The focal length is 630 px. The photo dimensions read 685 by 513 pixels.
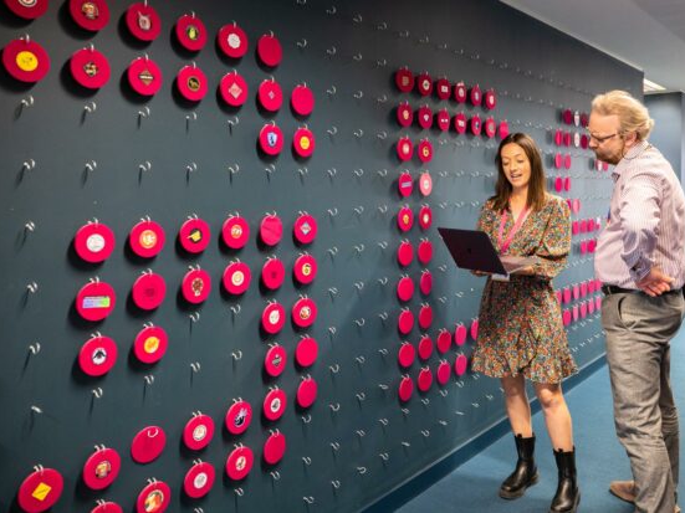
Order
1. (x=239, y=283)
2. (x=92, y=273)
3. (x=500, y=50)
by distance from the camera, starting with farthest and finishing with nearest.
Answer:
1. (x=500, y=50)
2. (x=239, y=283)
3. (x=92, y=273)

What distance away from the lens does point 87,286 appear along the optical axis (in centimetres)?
159

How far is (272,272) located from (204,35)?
2.45ft

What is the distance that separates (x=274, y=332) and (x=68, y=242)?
732 millimetres

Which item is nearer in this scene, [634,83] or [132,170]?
[132,170]

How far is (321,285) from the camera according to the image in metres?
2.26

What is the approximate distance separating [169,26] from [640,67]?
4.79 metres

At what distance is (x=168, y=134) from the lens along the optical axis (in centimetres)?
175

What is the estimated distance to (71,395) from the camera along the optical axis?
159 centimetres

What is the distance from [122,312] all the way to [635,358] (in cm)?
162

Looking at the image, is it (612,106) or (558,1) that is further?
(558,1)

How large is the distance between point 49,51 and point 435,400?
211cm

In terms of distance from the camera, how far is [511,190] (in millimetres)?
2504

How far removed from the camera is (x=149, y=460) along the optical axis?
1754 millimetres

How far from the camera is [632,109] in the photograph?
81.3 inches

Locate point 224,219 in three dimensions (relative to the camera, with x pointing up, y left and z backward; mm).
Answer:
(113, 357, -1907)

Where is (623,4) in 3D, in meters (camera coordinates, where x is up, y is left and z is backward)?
(1.42, -1.58, -3.49)

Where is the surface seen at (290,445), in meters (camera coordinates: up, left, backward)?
(-0.65, 0.18, -2.17)

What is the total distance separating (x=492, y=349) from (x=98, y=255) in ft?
5.12

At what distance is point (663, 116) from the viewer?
6.98m

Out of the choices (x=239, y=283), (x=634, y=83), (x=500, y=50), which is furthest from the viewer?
(x=634, y=83)

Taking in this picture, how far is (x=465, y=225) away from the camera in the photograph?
3.08m

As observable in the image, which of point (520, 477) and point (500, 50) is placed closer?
point (520, 477)
